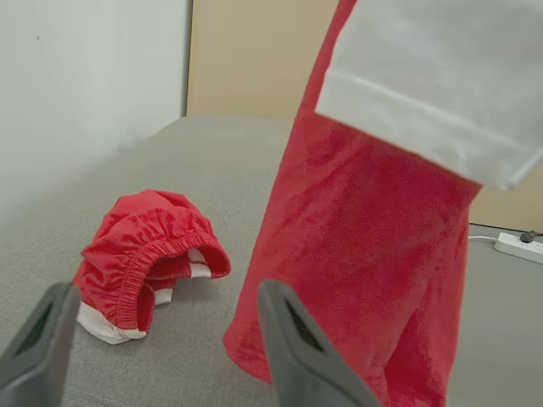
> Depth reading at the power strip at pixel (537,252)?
I'd say 1499mm.
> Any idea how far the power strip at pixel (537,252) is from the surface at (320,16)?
Best guess: 945mm.
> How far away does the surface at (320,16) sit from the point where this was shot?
Roughly 1417mm.
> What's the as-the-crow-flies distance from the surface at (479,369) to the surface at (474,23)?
Estimated: 939mm.
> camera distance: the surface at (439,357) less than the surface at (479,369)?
yes
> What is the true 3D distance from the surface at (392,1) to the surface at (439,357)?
222mm
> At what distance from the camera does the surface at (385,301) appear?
It's roughly 251mm from the lens.
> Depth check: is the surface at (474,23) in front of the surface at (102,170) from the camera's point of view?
yes
